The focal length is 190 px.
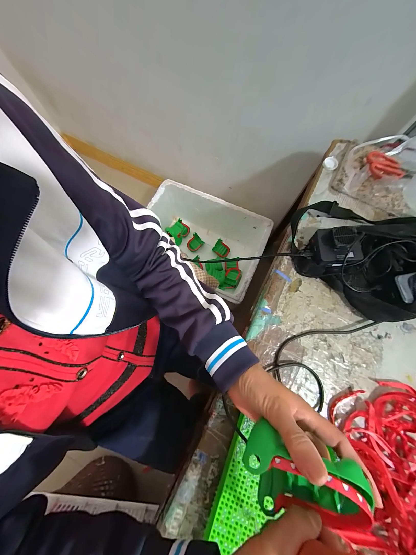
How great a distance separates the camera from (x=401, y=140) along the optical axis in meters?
0.476

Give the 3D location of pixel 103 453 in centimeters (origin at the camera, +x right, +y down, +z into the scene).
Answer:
(-49.0, 82.6, 88.0)

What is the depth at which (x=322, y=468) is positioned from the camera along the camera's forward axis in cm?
14.4

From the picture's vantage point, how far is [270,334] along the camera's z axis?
0.370 m

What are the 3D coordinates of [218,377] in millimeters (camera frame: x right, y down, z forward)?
(14, 128, 239)

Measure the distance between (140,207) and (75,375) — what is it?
217mm

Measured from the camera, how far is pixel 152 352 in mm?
387

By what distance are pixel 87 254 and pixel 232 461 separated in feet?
1.221

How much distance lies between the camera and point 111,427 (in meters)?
0.391

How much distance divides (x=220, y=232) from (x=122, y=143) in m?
0.756

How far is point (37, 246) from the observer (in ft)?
0.444

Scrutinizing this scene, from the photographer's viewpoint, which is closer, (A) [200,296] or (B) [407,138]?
(A) [200,296]

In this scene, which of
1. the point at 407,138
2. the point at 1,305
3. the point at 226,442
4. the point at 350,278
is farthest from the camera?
the point at 407,138

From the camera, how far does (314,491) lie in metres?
0.186

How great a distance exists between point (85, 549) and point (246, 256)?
3.503 feet

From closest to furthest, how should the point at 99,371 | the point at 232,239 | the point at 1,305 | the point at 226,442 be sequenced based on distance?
the point at 1,305
the point at 99,371
the point at 226,442
the point at 232,239

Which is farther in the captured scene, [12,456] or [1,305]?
[12,456]

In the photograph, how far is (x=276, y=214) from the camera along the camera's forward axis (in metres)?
1.012

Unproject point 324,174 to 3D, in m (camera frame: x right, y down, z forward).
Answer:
(0.305, -0.269, 0.490)

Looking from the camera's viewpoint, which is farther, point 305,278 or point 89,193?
point 305,278

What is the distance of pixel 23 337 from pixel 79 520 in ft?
0.751

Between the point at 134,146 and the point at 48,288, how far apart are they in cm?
122.5

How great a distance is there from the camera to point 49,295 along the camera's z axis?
14.9 cm
